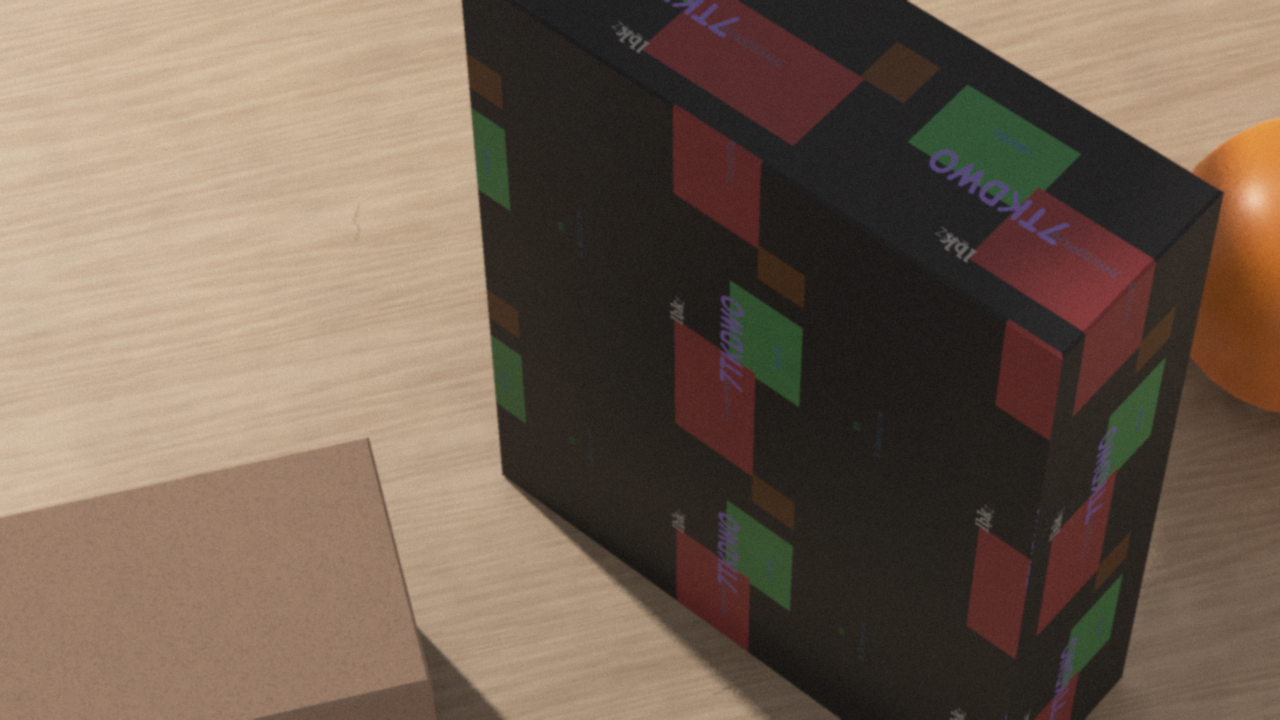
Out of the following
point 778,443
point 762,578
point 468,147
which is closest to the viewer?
point 778,443

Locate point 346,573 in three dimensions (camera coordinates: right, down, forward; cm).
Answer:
(-7.1, 5.2, 78.4)

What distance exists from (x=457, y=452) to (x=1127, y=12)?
0.843ft

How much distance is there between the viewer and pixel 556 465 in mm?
865

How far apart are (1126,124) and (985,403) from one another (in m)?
0.291

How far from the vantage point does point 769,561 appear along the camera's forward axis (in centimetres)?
81.5

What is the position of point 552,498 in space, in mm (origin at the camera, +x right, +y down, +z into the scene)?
(-24, 38, 881)

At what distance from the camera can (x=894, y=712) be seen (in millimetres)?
822

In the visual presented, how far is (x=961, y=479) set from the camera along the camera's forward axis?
723mm

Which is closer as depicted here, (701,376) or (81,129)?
(701,376)

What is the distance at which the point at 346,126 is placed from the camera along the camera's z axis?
96.9 cm

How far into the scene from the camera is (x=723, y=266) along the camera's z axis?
28.91 inches

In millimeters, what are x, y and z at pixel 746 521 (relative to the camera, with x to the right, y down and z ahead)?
(27, 40, 810)

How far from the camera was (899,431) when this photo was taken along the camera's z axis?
28.67 inches

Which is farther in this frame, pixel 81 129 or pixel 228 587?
pixel 81 129

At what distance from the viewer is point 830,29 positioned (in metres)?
0.717

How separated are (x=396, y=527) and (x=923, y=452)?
0.206 m

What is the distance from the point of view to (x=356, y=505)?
0.796 m

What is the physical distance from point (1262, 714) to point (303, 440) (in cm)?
27.2

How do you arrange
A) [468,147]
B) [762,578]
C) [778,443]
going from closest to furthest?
[778,443] → [762,578] → [468,147]

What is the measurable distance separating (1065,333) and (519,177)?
0.163 m

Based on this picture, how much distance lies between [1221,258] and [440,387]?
220mm
